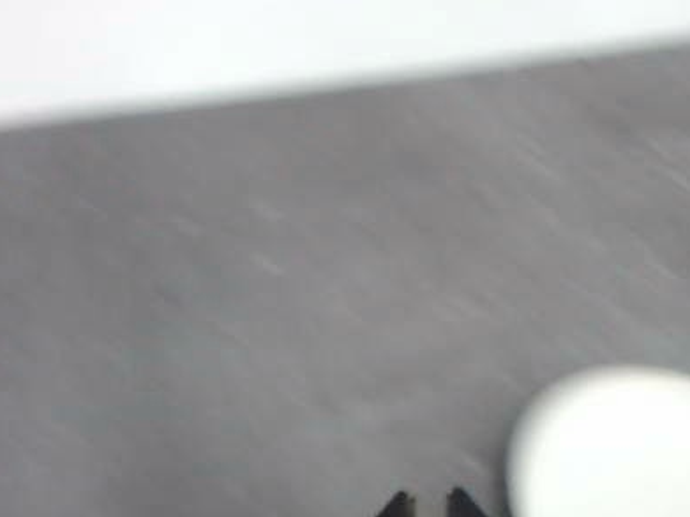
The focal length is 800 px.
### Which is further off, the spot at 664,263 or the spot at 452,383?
the spot at 664,263

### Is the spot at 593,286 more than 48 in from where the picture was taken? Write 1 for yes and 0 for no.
0

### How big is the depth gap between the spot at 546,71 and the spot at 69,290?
11 in

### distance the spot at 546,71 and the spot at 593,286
15 in

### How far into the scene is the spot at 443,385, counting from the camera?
20 in

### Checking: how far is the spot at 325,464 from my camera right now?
19 in

